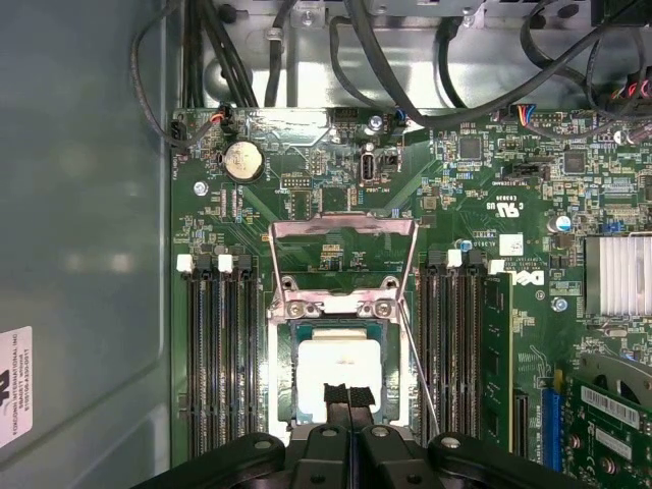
**Question:** What's the camera depth reading for the motherboard socket near (x=282, y=377) (m)? Leave out the unit.
**Answer:** 0.219

**Question:** What's the camera depth reading for pixel (x=175, y=415) (m)? Leave out the unit.
**Answer:** 0.218

**Question:** What's the camera depth reading for pixel (x=164, y=261) (m)? Leave out the unit.
**Answer:** 0.215

**Question:** What's the camera depth reading for pixel (x=253, y=435) (m)? Leave out the unit.
**Answer:** 0.108

**Question:** What's the camera depth reading for the thin lever rod near (x=420, y=372) (m)? Leave out the unit.
**Answer:** 0.218

